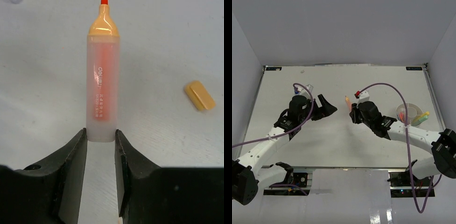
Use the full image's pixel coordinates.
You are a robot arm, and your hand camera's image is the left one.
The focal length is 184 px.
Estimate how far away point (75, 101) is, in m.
0.29
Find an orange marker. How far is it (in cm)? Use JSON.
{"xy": [101, 79], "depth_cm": 13.3}
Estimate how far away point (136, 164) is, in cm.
8.1
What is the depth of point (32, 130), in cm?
29.8
